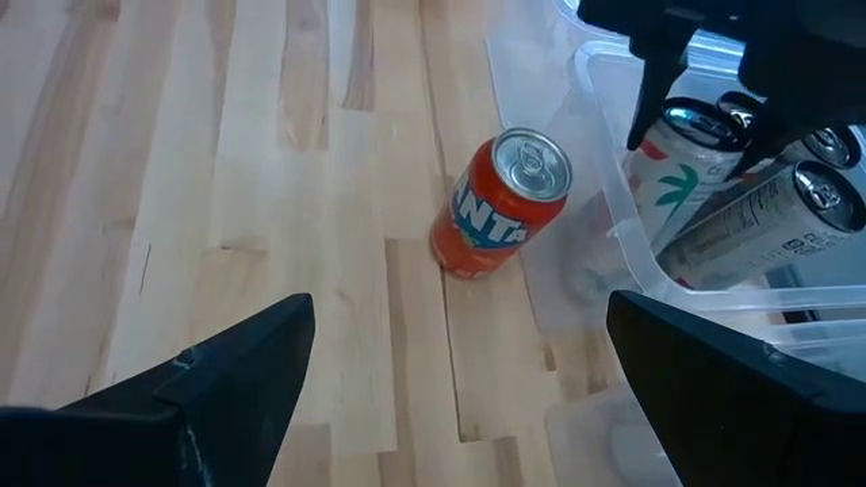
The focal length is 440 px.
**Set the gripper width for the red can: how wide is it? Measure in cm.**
5.9 centimeters.

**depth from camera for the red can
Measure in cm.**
25.8 centimeters.

